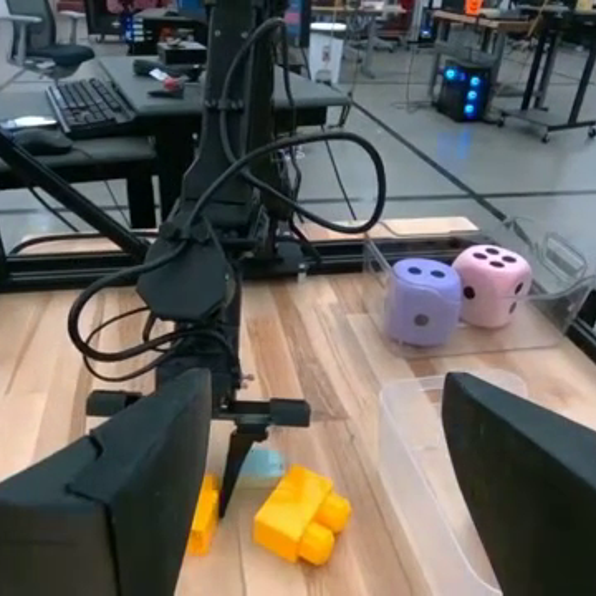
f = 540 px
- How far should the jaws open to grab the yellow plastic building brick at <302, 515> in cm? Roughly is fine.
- Probably around 6 cm.
